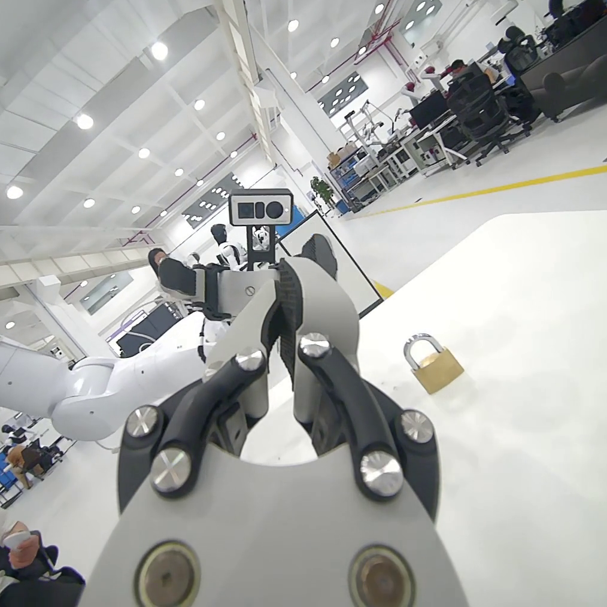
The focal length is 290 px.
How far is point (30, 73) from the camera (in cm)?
264.5
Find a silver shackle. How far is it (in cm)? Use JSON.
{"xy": [434, 344], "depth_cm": 30.1}
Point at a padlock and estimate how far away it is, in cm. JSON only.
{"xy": [440, 369], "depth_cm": 29.7}
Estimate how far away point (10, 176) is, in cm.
346.5
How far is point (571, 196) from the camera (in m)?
1.648
